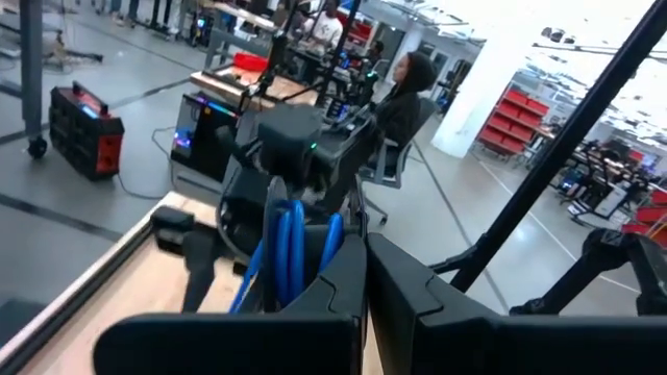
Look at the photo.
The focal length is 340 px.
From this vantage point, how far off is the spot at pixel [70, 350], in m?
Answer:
0.52 metres.
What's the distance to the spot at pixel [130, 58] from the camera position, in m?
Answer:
4.14 metres.
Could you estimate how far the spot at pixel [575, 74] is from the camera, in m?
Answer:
4.82 metres.
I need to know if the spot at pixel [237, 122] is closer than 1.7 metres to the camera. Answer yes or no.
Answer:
No.
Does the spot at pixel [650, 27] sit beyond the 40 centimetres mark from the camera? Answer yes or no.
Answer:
Yes.
